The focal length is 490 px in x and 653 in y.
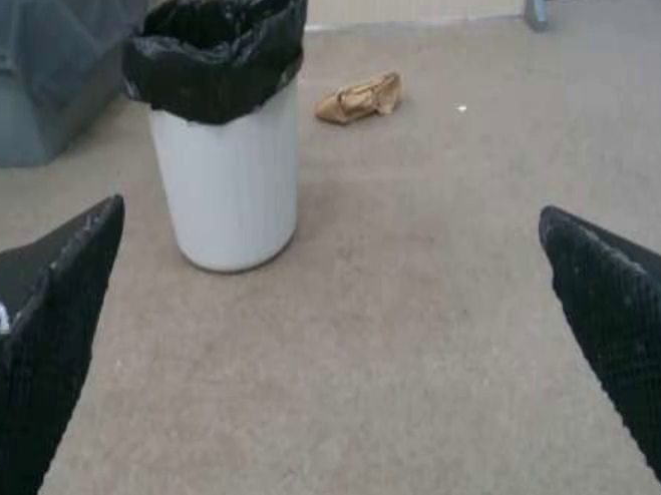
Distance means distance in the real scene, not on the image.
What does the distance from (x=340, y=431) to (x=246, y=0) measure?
49.7 centimetres

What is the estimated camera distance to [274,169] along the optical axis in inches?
26.46

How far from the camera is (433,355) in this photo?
0.58 metres

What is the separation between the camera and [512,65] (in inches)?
49.35

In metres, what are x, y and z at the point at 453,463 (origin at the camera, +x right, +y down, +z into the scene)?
(0.115, 0.154, 0.486)

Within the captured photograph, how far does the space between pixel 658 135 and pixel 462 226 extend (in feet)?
1.51

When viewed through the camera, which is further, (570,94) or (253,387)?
(570,94)

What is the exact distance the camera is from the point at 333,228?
2.518 feet

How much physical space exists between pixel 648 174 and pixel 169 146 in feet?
2.51

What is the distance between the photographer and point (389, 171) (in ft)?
2.91

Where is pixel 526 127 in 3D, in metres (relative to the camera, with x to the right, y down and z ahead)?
(0.381, -0.178, 1.006)

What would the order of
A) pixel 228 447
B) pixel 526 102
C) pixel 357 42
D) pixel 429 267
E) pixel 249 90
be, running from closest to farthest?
1. pixel 228 447
2. pixel 249 90
3. pixel 429 267
4. pixel 526 102
5. pixel 357 42

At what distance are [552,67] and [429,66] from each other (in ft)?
0.93

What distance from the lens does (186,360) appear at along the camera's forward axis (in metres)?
0.58

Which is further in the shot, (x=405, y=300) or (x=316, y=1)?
(x=316, y=1)

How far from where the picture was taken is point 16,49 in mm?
820

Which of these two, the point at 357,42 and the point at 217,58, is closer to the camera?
the point at 217,58

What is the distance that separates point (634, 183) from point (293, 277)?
56.7 centimetres

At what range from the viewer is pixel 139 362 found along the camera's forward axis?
575 millimetres

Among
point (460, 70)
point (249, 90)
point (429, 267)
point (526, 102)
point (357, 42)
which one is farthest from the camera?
point (357, 42)

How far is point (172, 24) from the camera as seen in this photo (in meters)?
0.72

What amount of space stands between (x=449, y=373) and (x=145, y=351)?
1.176 ft

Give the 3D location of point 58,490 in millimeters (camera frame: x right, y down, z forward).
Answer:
(-267, 180, 458)
